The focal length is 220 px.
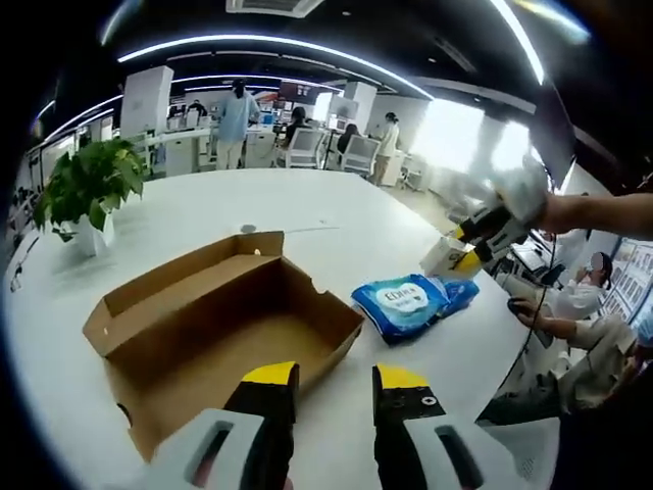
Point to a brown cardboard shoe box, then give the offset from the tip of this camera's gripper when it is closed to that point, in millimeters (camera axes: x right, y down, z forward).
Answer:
[219,316], offset (-158, 19, 135)

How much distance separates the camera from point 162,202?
1.732ft

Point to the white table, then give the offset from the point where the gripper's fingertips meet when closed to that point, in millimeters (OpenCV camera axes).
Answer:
(337,203), offset (5, -273, 618)

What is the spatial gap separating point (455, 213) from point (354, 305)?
2300 millimetres

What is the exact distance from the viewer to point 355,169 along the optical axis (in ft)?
8.883

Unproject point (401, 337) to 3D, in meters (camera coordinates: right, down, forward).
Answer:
(0.107, 0.117, 0.331)

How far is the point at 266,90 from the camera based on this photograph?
3942mm

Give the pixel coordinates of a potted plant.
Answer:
(87, 190)

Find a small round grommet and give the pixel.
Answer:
(248, 229)

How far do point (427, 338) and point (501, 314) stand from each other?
1.010ft

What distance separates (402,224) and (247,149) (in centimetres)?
257.4

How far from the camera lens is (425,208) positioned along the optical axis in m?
3.221

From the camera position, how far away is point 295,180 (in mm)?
859

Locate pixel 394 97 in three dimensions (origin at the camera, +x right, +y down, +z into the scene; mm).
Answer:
(1487, -4346, 4124)

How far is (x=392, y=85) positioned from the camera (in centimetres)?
370.8

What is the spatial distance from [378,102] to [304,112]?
3781 mm

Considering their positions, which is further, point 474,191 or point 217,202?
point 474,191

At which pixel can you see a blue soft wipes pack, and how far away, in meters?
(413, 303), 0.357 meters

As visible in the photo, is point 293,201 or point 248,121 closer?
point 293,201

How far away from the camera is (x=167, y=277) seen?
287 millimetres

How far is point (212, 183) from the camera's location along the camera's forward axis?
2.293ft

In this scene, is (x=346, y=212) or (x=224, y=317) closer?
(x=224, y=317)

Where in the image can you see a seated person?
(582, 337)
